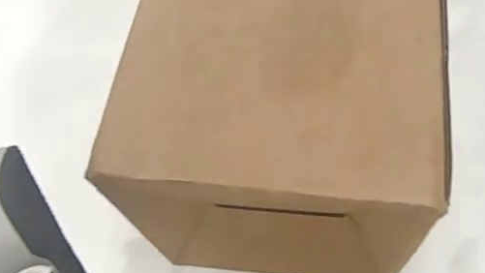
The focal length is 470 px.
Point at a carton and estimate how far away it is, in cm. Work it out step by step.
Pixel: (281, 87)
Edges: (105, 105), (449, 94)
Size in pixels = sqrt((449 - 105)^2 + (105 - 94)^2) = 344 px
Actual size ≈ 8.1 cm
Distance from the camera = focal length * actual size / size in pixels = 470 * 8.1 / 344 = 11.1 cm
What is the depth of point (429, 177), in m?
0.099
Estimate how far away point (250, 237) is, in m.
0.133
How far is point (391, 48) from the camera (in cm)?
11.4
